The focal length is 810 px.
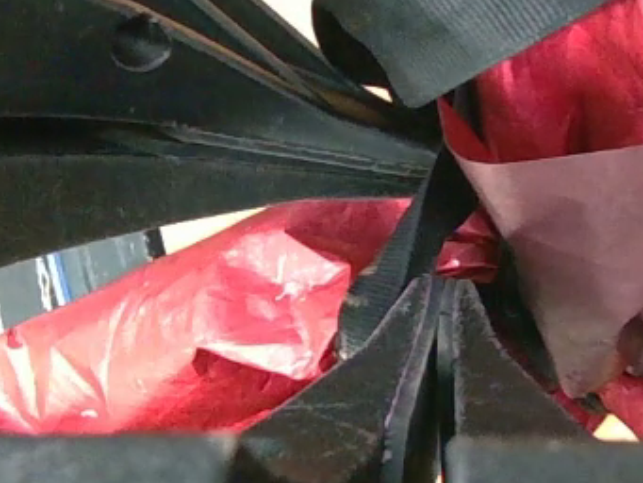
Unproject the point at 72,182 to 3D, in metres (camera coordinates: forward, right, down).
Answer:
(0.128, -0.036, -0.009)

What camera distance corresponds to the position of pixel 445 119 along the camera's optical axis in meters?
0.140

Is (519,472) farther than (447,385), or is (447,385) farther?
(447,385)

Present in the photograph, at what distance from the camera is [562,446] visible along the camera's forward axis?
0.033 m

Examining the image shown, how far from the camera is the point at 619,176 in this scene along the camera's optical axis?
128mm

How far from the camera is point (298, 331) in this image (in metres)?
0.201

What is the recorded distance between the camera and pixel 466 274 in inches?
5.90

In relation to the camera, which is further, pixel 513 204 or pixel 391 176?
pixel 391 176

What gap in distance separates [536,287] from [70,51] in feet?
0.271

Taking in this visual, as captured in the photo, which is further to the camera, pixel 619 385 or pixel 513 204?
pixel 619 385

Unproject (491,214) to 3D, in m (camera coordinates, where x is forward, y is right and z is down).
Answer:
(0.136, 0.029, -0.005)

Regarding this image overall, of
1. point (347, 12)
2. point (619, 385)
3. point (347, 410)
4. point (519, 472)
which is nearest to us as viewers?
point (519, 472)

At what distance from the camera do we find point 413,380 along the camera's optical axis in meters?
0.095

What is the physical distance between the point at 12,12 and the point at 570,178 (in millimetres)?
84

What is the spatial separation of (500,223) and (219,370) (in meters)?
0.103

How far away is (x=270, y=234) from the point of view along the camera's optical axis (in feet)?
0.678

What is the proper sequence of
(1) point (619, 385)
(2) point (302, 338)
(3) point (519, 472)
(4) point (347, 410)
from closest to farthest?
1. (3) point (519, 472)
2. (4) point (347, 410)
3. (1) point (619, 385)
4. (2) point (302, 338)

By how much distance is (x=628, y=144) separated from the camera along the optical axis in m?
0.141

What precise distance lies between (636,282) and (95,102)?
0.299ft

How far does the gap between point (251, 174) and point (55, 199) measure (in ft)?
0.114

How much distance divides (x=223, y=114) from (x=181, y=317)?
89 mm

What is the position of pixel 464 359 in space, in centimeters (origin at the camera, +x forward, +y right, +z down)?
(10.0, 1.8, 1.5)

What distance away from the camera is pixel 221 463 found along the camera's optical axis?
3.6 cm
